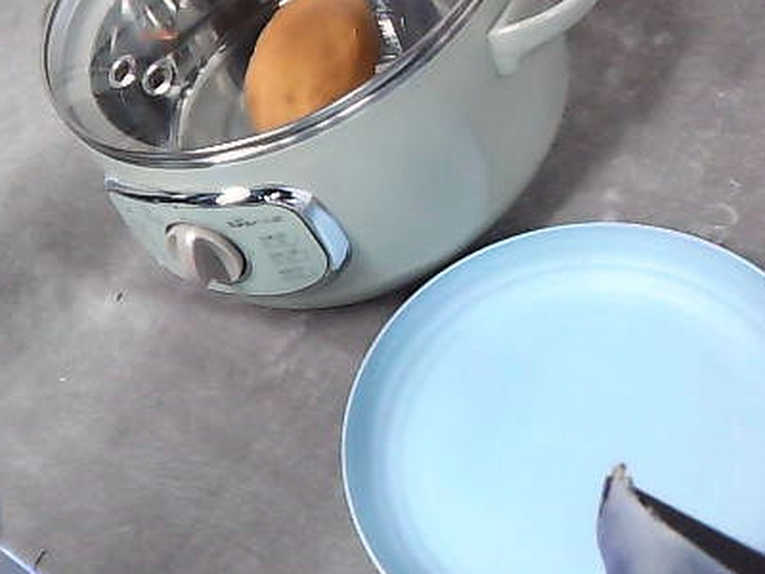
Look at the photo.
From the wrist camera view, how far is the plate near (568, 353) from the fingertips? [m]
0.29 m
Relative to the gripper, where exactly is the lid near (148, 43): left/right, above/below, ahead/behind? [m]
left 0.08 m, then up 0.05 m, then forward 0.37 m
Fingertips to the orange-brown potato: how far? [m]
0.32 m
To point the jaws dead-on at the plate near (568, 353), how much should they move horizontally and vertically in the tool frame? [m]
right 0.12 m, then down 0.08 m
